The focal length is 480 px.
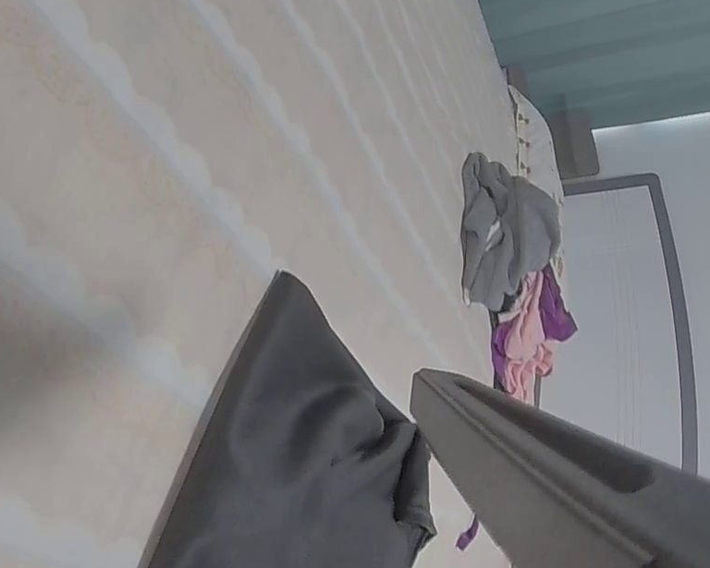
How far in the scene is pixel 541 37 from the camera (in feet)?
5.349

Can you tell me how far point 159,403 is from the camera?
18.5 centimetres

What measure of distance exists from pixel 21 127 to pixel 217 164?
0.101 m

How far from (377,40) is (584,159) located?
1605 millimetres

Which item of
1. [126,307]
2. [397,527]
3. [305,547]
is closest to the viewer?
[126,307]

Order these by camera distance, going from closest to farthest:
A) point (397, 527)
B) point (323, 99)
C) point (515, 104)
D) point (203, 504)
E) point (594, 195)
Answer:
point (203, 504)
point (323, 99)
point (397, 527)
point (515, 104)
point (594, 195)

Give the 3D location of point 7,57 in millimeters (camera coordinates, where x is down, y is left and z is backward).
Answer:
(-69, 108, -113)

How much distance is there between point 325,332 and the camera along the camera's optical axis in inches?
11.26

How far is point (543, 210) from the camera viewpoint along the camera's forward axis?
27.45 inches

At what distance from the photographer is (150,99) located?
173 millimetres

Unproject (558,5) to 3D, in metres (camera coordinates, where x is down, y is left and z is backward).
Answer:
(-0.889, -0.762, -1.494)

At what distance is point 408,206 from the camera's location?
0.460m

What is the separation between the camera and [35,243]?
0.428 feet

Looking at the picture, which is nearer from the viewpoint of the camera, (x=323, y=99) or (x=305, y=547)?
(x=305, y=547)

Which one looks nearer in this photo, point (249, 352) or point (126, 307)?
point (126, 307)

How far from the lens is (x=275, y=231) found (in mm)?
258

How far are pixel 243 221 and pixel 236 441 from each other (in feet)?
0.339

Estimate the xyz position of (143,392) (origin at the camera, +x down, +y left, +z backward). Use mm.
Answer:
(46, 79, -177)

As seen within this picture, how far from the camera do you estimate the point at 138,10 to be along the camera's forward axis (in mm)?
162

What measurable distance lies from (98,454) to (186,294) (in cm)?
7.4

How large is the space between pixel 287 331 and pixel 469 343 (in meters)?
0.489

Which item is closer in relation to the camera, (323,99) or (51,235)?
(51,235)

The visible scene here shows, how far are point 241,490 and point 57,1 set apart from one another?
0.723ft
